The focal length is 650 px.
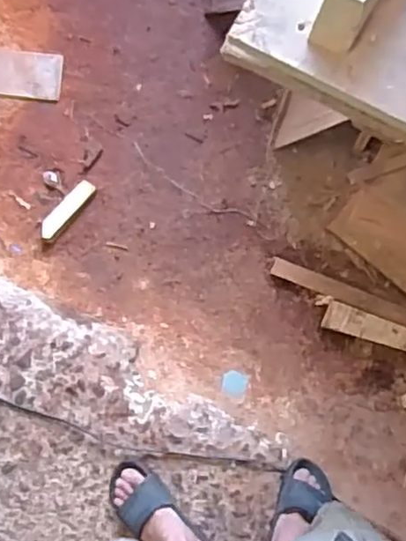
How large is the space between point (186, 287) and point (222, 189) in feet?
0.793

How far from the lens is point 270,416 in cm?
139.5

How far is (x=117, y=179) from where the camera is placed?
60.08 inches

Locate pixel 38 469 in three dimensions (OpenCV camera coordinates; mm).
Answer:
(-333, 402, 1287)

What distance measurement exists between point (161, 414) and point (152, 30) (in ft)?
2.918

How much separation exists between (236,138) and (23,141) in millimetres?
497

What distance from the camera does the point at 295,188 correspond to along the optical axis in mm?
1490

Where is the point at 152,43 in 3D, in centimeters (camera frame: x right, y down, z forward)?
(-12.0, -53.1, 155.7)

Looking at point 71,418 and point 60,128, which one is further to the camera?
point 60,128

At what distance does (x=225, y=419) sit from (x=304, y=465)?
0.182 meters

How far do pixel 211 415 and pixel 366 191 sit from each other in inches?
21.63

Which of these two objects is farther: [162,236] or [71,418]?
[162,236]

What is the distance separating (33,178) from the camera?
1.510 metres

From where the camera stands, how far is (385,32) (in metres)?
0.699

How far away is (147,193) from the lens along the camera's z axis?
152.3 centimetres

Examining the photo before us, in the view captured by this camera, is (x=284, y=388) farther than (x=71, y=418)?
Yes

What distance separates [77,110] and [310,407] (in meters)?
0.867

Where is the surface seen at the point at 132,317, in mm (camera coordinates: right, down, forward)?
(-158, 106, 1444)

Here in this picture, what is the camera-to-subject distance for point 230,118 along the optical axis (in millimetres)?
1535

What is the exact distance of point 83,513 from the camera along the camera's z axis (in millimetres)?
1277

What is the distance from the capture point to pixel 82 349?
52.60 inches
